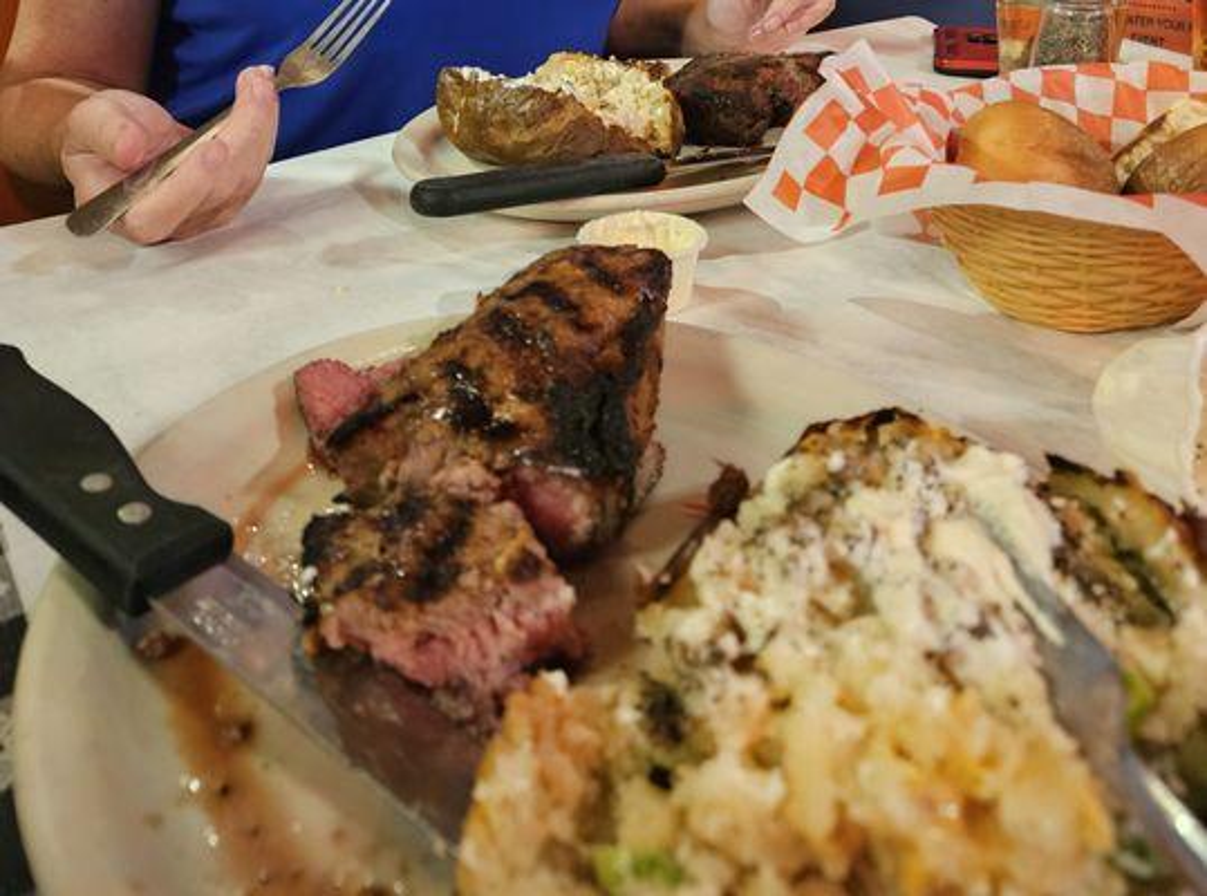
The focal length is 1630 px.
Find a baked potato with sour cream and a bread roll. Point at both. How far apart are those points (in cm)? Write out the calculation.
Baked potato with sour cream: pixel (558, 113), depth ≈ 99.3 cm
Bread roll: pixel (1033, 148), depth ≈ 83.8 cm
Gap in the image plane ≈ 25.4 cm
Depth gap = 99.3 − 83.8 = 15.5 cm
Total distance = √(gap in the image plane² + depth gap²) = √(25.4² + 15.5²) = 29.8 cm
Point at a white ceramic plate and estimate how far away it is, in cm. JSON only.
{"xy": [668, 198], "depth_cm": 93.7}
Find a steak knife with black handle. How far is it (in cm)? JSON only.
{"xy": [563, 182], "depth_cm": 93.0}
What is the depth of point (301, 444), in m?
0.76
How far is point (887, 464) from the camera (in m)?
0.65
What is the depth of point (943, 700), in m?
0.57
